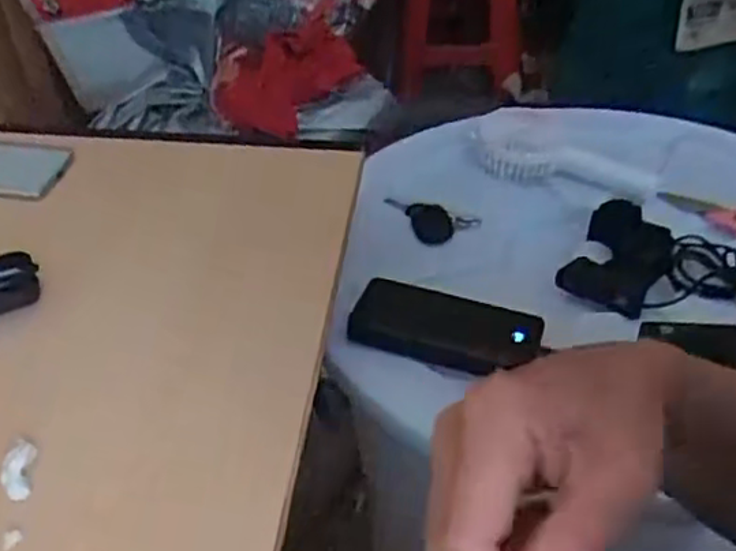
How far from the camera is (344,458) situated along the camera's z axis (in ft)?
4.192

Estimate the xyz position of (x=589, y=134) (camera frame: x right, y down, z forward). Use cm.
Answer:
(25.0, -16.1, 93.5)

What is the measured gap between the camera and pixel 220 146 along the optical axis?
75.6 centimetres

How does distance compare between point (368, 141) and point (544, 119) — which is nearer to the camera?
point (544, 119)

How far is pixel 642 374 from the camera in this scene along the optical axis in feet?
1.088

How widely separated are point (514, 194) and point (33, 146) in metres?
0.512

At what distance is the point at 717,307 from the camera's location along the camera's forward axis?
737 millimetres

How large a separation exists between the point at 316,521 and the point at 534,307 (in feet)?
2.139

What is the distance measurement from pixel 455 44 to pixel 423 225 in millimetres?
2143

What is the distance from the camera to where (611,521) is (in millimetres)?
274

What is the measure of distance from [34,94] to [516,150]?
0.913 m

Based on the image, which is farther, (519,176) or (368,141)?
(368,141)

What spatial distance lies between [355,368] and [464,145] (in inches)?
14.91

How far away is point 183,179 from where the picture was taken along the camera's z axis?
0.752m

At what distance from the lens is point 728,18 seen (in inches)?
74.17

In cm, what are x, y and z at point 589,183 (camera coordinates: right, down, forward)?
(24.3, -10.2, 91.0)

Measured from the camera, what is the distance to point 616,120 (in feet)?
3.146

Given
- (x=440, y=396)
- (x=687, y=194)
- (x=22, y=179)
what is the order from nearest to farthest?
1. (x=440, y=396)
2. (x=22, y=179)
3. (x=687, y=194)

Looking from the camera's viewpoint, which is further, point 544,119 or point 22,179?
point 544,119

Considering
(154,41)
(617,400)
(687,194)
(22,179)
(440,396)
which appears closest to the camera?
(617,400)

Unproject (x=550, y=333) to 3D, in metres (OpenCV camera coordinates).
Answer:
(0.162, 0.051, 0.733)

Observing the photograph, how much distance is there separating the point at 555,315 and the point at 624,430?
1.529 feet

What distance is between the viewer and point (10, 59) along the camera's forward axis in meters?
1.326
